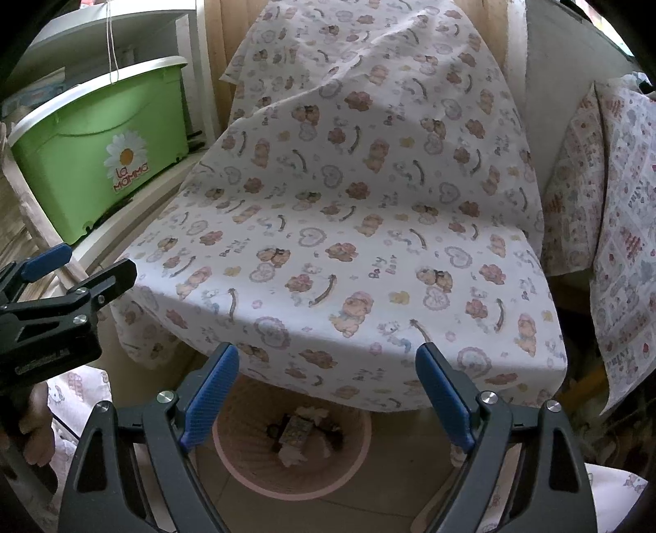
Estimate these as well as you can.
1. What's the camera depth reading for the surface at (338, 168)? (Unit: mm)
Approximately 330 millimetres.
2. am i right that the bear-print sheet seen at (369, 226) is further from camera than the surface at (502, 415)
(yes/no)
Yes.
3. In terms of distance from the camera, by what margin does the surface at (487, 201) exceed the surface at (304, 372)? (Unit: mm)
57 millimetres, approximately.
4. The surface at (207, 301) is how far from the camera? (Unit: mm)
221 millimetres, roughly.
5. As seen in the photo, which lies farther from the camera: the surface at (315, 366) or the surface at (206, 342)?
I think the surface at (206, 342).
